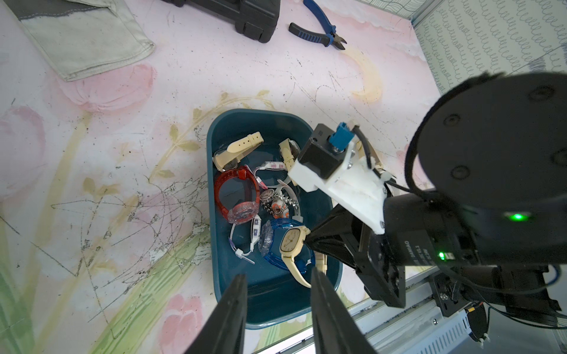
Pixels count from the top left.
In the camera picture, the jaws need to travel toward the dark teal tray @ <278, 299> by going down.
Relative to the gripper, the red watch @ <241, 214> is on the left.
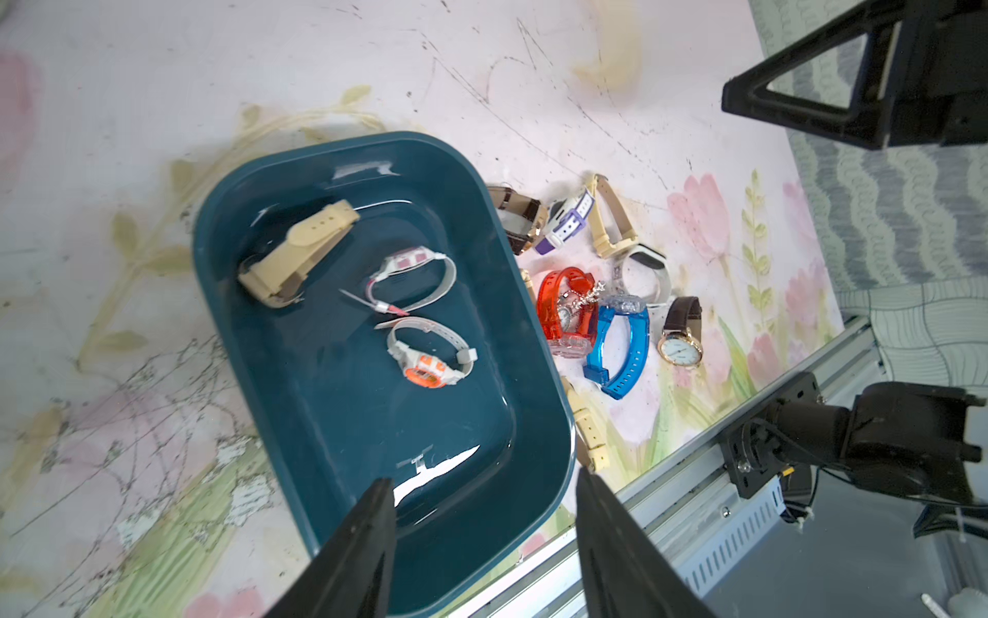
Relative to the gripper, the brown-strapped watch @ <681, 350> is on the right.
